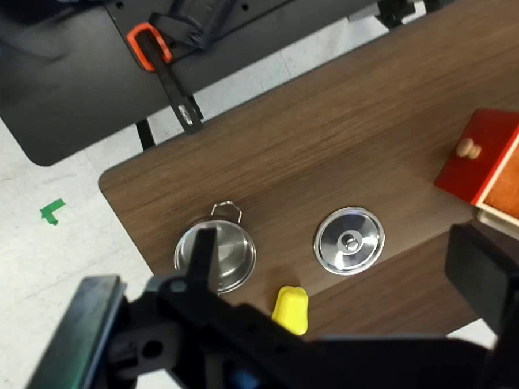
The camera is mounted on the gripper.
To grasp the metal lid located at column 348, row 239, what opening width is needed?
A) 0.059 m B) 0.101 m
B) 0.101 m
